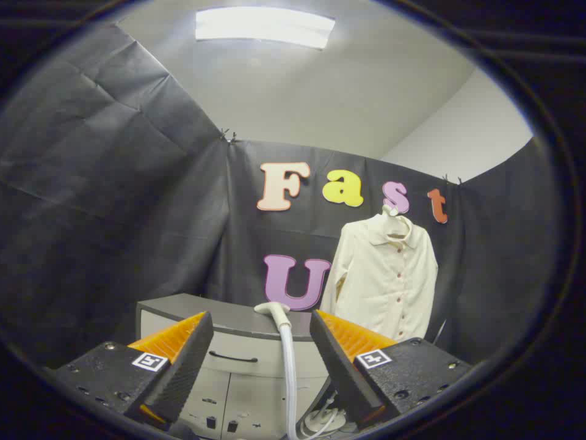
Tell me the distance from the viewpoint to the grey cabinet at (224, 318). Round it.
The camera is 17 inches from the grey cabinet at (224, 318).
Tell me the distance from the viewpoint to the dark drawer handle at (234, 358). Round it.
The camera is 12 inches from the dark drawer handle at (234, 358).
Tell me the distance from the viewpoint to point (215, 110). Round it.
The camera is 79 inches from point (215, 110).
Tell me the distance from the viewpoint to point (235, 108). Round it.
The camera is 79 inches from point (235, 108).
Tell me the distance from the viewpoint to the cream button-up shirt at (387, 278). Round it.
The camera is 23 inches from the cream button-up shirt at (387, 278).
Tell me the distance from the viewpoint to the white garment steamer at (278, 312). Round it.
The camera is 18 inches from the white garment steamer at (278, 312).
